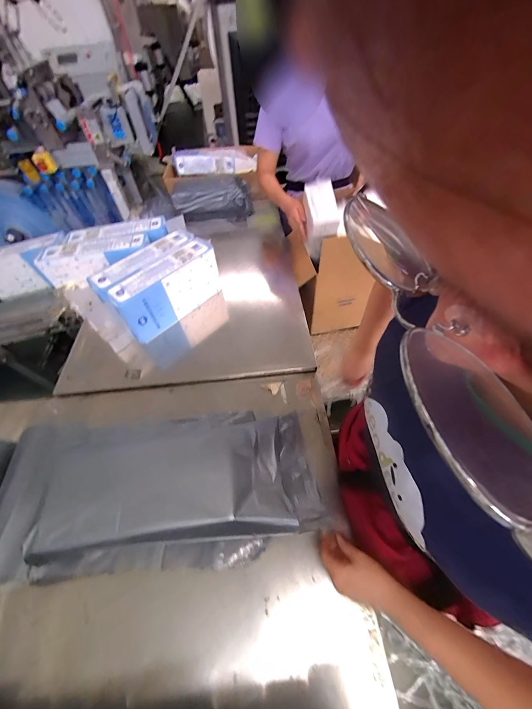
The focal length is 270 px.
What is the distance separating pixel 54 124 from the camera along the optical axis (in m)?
1.061

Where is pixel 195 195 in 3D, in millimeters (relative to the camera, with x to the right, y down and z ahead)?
(-307, -696, 1174)

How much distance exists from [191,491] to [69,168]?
154.3 cm

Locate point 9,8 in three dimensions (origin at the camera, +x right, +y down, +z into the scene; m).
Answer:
(-1.221, -1.646, 1.279)

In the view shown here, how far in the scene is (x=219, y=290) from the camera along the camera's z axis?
3.014 ft

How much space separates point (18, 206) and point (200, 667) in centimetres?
185.8

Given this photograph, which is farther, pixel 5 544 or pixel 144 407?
pixel 144 407

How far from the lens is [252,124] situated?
1.674 m

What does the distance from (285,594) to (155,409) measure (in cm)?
45.3

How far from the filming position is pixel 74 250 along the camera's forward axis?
792mm

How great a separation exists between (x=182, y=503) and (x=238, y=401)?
10.71 inches

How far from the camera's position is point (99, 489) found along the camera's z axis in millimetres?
436

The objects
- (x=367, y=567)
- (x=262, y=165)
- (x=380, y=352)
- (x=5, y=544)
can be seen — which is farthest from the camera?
(x=262, y=165)

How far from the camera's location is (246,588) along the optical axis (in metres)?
0.475

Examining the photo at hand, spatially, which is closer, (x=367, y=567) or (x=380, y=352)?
(x=380, y=352)

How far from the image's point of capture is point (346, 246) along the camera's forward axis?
896 millimetres

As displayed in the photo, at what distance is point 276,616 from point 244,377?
48.1cm

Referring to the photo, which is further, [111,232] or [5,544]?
[111,232]

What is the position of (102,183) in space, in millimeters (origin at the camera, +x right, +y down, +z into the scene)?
(-810, -844, 1328)

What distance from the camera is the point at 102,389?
2.348 feet

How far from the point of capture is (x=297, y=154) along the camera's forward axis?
939 mm

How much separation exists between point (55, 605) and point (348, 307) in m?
1.124

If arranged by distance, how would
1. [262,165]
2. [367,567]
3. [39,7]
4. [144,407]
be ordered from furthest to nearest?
[39,7], [262,165], [144,407], [367,567]
